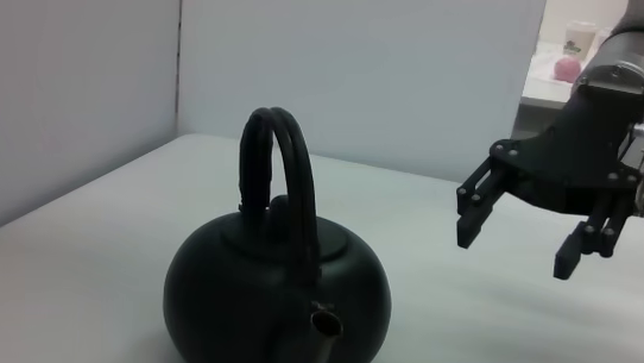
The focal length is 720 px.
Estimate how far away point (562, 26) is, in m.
2.038
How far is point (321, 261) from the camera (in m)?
0.396
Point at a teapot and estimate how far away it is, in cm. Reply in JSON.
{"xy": [279, 296], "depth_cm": 38.1}
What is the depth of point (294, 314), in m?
0.371
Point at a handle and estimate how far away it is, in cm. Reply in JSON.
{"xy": [265, 121], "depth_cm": 39.5}
